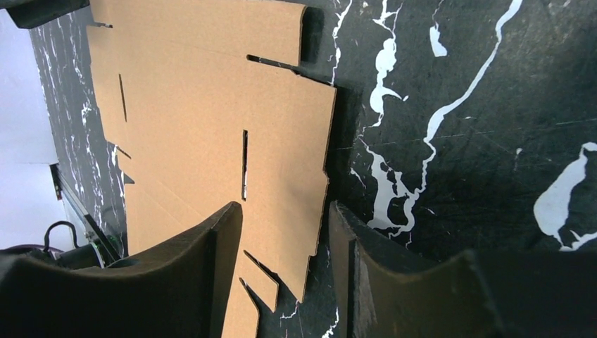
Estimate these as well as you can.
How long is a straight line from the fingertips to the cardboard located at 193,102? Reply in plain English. The separation between the fingertips and the cardboard located at 193,102 measures 0.117 meters.
